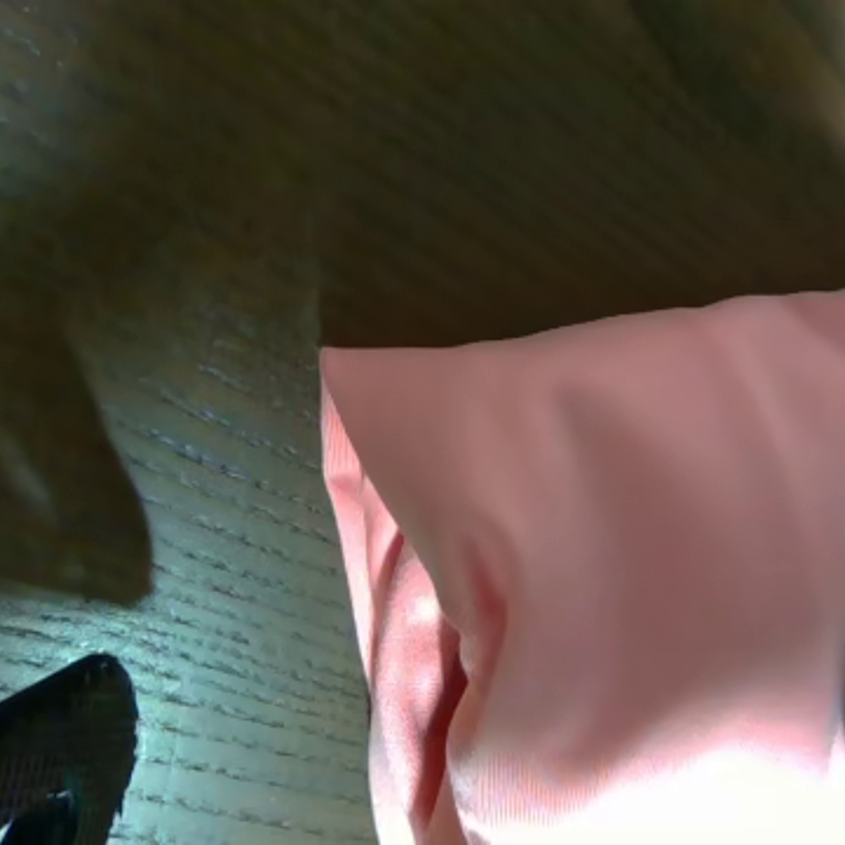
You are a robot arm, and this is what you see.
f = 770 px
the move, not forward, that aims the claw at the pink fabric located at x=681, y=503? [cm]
2.3 right, then 2.7 up
